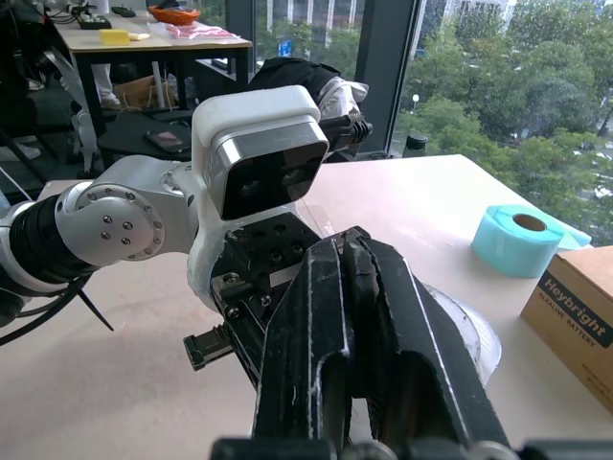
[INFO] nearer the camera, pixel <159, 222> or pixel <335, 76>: Pixel <159, 222>.
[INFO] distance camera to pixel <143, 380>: 31 centimeters.
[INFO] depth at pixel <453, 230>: 52 centimeters.
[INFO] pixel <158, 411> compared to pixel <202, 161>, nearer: Pixel <202, 161>.
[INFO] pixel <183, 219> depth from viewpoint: 23 centimeters.
